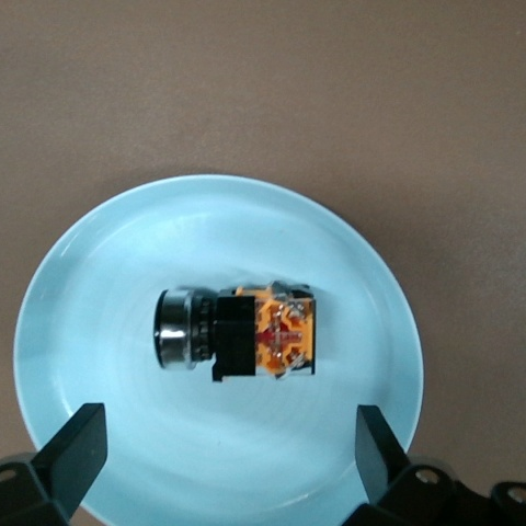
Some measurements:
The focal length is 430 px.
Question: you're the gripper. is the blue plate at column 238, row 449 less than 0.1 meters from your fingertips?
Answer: Yes.

